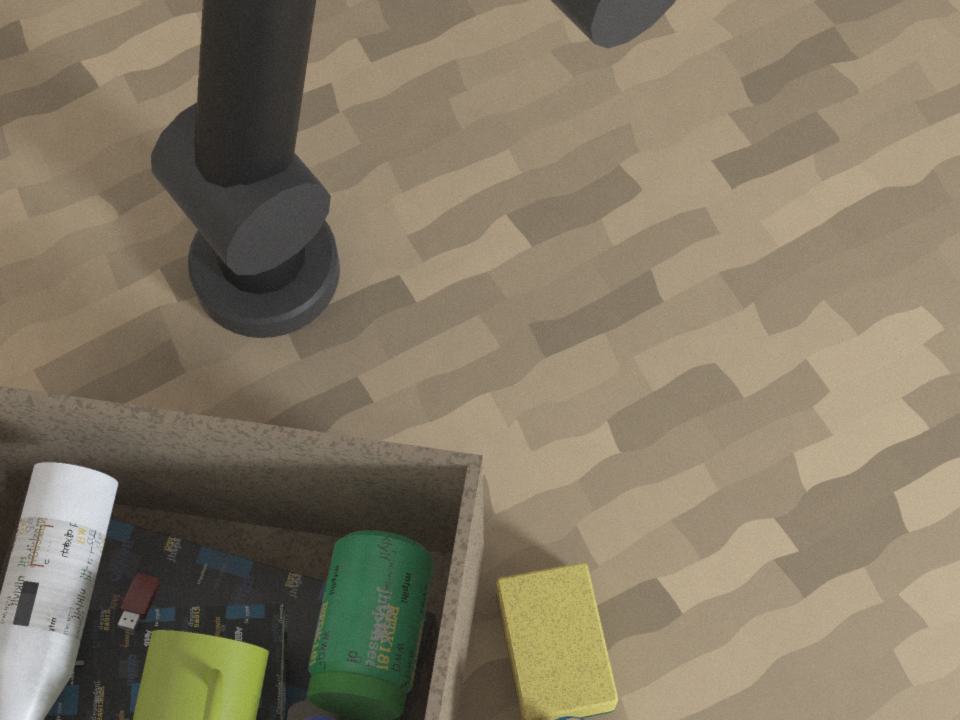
Along the viewing direction, how far away is the USB stick at (138, 601)? Use centimeters. Round it. Don't use digits. Answer: one hundred five centimetres
I'm trying to figure out how much farther back pixel (333, 175) is than the sponge at (556, 644). Any idea? Use centimeters. Round it. Don't use digits. Answer: twenty-two centimetres
how far away is the jar at (370, 625) from the camera in this shot
Use centimeters. Round it. Don't use digits. Answer: one hundred centimetres
Estimate the extra distance from the camera to pixel (705, 652) compared with pixel (35, 574). Use centimeters. Round it. Don't use digits. Answer: eighteen centimetres
pixel (818, 333) vs pixel (469, 599), which is further away Answer: pixel (818, 333)
Estimate how far the jar at (370, 625) lies from the sponge at (556, 644) in the physical scene. Use centimeters. Round it. Don't use digits. Answer: twenty centimetres
